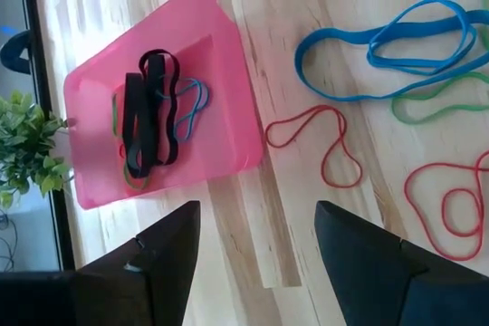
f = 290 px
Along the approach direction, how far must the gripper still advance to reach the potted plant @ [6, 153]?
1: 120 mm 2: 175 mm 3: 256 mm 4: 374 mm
3
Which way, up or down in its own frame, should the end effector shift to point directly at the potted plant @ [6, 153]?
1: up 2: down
2
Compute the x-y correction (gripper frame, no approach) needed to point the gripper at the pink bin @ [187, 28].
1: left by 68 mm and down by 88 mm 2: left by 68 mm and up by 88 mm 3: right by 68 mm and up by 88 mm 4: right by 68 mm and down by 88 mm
2
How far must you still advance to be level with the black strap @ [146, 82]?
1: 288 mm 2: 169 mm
1
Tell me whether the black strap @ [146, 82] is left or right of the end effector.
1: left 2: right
1
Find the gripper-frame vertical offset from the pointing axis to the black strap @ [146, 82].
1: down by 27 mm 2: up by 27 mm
2
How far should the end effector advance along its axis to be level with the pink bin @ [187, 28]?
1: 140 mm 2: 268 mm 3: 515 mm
2
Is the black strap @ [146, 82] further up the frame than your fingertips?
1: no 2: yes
2
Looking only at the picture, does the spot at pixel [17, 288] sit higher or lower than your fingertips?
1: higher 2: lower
2
